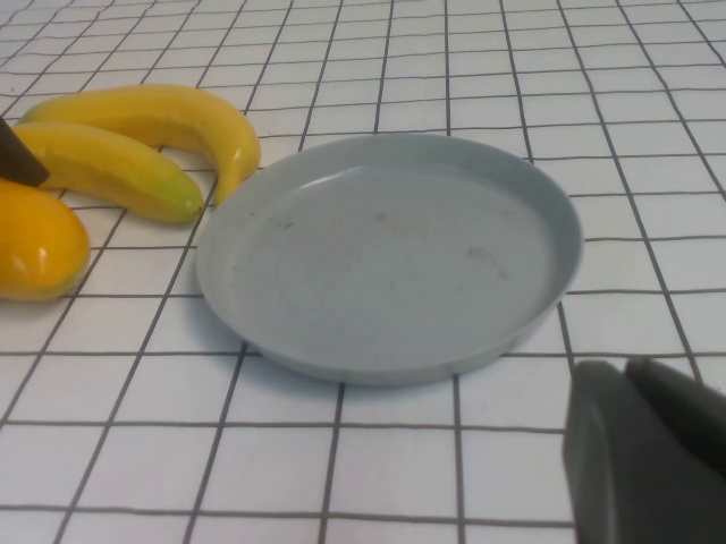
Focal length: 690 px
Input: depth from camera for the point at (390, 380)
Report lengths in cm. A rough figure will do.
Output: 28
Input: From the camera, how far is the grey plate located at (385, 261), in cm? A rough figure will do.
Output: 35
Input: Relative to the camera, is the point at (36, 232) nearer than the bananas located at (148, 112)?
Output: Yes.
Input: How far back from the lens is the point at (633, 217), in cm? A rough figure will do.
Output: 36
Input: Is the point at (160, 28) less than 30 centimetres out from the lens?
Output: No.
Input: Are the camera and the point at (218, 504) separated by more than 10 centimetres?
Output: Yes.
